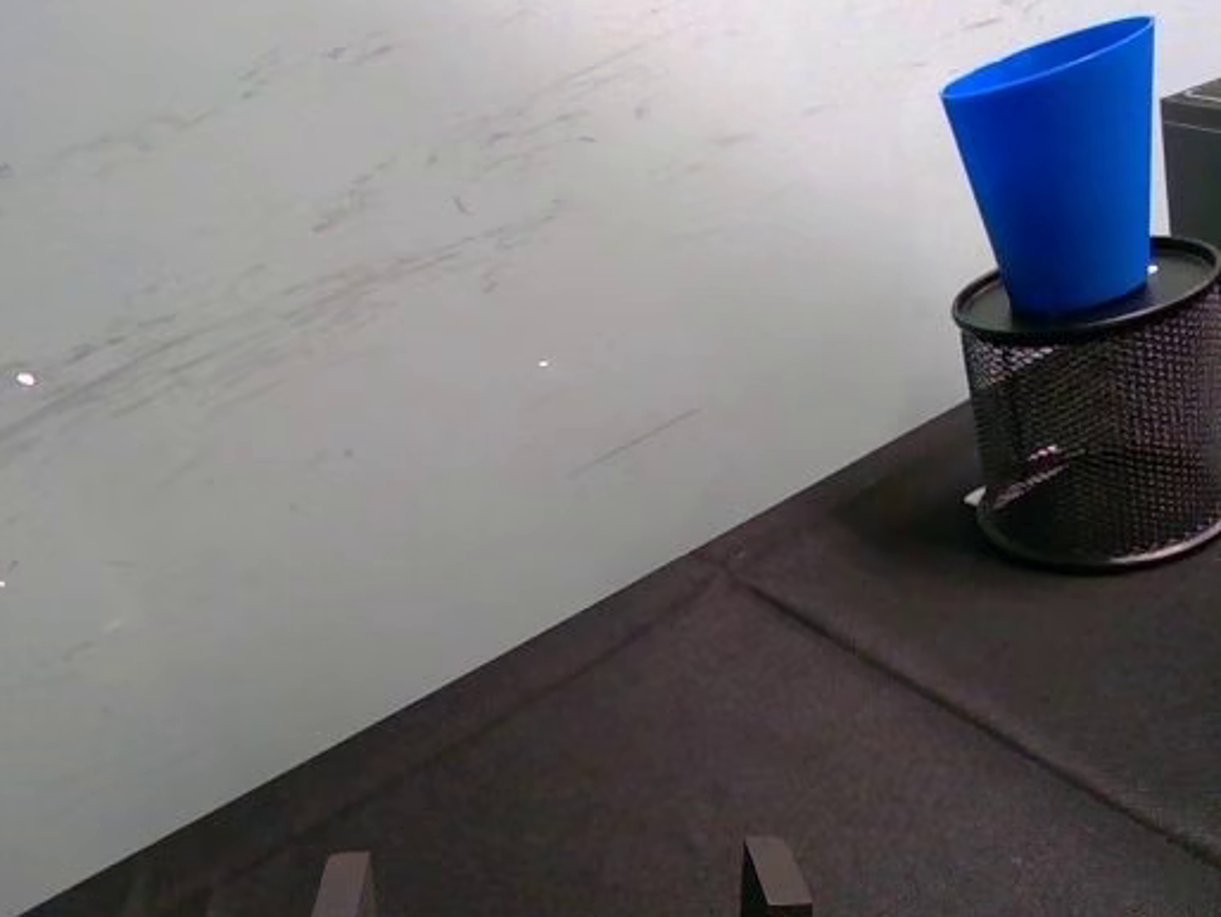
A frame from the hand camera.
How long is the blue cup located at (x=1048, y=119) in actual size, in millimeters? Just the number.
95

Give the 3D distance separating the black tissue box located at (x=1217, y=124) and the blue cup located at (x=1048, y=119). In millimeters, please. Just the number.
280

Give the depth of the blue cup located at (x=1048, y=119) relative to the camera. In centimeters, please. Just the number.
29.5

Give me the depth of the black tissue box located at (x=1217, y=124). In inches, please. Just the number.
19.0

